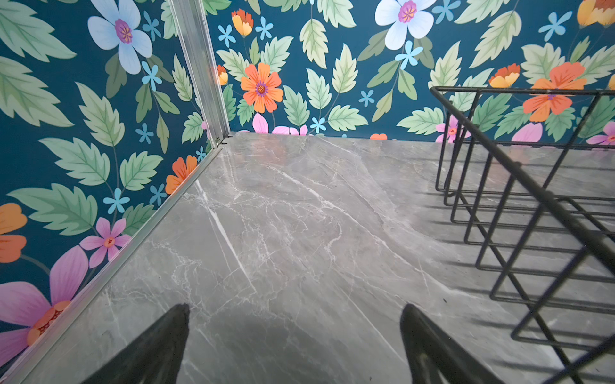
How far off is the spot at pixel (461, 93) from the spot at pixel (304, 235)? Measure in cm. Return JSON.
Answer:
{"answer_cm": 36.9}
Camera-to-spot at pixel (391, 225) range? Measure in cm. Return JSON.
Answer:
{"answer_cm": 24.8}
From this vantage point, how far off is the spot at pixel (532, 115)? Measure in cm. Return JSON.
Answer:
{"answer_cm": 36.8}
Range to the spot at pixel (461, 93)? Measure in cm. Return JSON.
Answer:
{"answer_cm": 37.2}
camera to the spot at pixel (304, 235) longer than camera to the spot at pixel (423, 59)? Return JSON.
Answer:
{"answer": false}
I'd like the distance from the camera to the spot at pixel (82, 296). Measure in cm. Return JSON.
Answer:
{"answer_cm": 25.4}
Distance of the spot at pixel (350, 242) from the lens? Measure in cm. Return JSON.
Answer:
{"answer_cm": 23.3}
